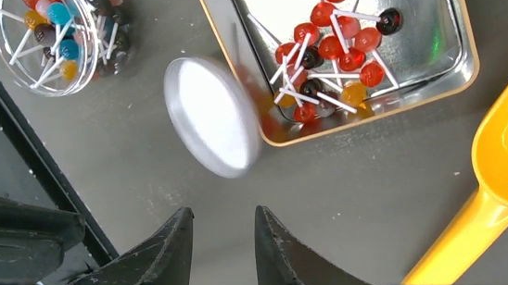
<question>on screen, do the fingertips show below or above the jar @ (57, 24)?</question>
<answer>Below</answer>
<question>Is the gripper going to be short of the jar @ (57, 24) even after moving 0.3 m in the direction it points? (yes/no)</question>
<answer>No</answer>
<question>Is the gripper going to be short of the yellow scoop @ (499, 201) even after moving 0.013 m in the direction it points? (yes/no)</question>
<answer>Yes</answer>
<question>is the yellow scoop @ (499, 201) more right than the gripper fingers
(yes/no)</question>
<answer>Yes</answer>
